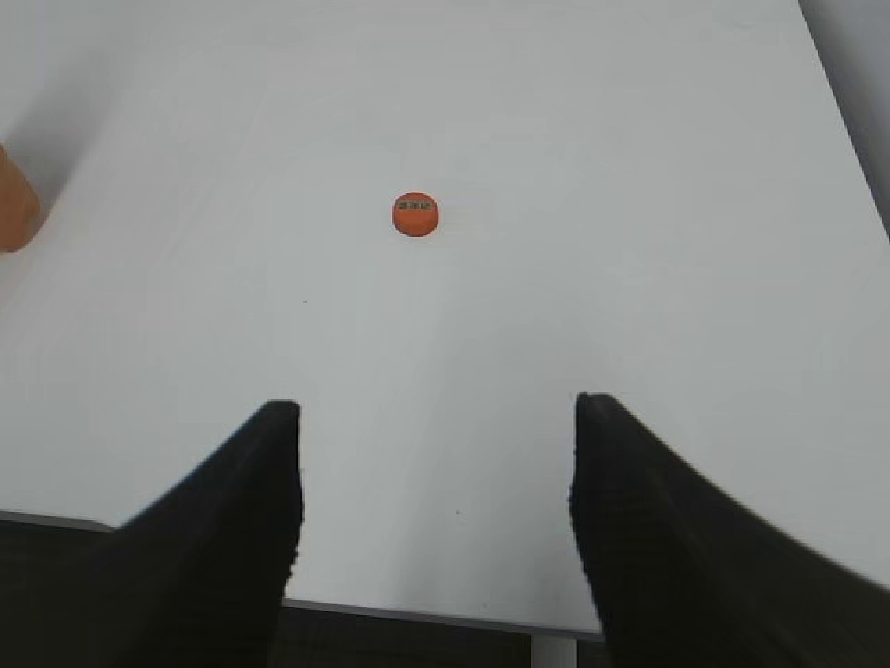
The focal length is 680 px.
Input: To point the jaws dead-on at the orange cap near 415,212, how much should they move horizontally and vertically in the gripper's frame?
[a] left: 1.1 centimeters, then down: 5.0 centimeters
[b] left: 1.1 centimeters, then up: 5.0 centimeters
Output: a
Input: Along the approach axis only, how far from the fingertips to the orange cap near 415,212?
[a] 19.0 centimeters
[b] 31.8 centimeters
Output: b
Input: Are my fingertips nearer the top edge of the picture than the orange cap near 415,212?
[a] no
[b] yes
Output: a
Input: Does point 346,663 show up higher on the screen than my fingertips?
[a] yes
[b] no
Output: b
